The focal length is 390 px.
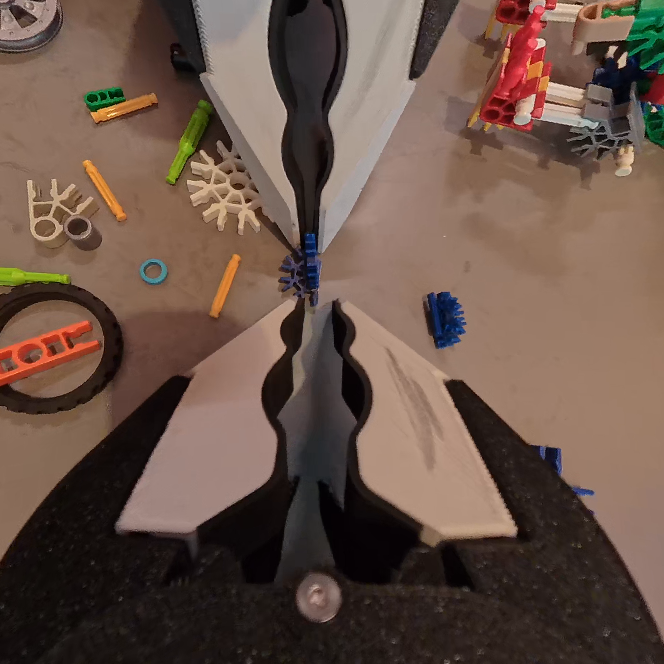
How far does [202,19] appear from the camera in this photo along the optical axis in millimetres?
107

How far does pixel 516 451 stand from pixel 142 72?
0.632 feet

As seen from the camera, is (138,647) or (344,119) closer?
(138,647)

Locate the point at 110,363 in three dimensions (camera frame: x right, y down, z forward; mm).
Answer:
(-74, 11, 130)

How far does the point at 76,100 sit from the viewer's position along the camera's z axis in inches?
6.11

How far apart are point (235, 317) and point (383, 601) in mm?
115

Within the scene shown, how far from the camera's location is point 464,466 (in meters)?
0.07

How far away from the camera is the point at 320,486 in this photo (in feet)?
0.46

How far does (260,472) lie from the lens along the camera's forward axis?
71mm

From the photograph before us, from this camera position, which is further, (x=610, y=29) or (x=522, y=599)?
(x=610, y=29)

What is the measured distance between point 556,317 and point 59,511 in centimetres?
18.6

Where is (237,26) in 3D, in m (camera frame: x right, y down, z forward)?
(-0.025, -0.081, 0.108)

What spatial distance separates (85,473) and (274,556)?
0.09 metres

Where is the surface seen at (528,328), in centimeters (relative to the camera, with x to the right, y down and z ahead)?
(8.5, -0.1, 17.2)

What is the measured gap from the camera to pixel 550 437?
0.16 meters

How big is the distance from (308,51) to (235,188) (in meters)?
0.08

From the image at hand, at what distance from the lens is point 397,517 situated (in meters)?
0.07

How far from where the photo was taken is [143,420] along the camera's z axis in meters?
0.08

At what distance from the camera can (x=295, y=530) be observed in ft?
0.45

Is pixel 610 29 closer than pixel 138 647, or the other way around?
pixel 138 647

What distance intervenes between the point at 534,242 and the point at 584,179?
1.83 inches
